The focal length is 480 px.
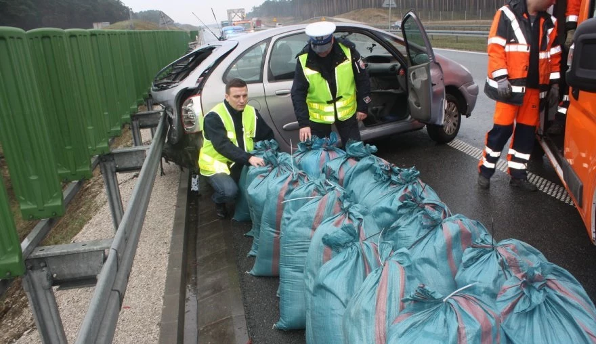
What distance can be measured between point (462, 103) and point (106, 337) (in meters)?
5.68

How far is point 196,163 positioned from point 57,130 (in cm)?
193

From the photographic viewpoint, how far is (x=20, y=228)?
22.1ft

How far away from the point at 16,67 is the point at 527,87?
400 cm

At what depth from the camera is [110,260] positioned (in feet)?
7.18

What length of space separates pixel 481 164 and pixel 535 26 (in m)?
1.38

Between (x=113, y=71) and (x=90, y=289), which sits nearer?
(x=90, y=289)

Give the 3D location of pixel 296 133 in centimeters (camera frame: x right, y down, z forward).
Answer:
(-1, -43, 538)

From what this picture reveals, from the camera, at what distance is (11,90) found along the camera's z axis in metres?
2.27

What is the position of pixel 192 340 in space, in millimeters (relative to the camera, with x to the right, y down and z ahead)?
(-655, 1050, 3012)

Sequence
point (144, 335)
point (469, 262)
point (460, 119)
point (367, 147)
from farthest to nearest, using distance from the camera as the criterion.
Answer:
point (460, 119)
point (367, 147)
point (144, 335)
point (469, 262)

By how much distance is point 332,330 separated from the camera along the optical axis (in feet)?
7.04

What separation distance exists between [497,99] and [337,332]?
3.06 meters

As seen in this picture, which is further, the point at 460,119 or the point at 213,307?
the point at 460,119

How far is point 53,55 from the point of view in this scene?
3.10 m

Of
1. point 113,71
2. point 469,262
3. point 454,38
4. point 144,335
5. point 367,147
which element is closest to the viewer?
point 469,262

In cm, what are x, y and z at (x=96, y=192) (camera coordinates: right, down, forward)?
(-299, 31, 719)

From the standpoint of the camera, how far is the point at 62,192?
2.80m

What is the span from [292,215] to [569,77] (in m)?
1.64

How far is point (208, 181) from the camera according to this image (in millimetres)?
4531

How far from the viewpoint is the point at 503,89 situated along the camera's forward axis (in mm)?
4250

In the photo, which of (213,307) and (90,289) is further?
(90,289)

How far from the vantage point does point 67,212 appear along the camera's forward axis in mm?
6457
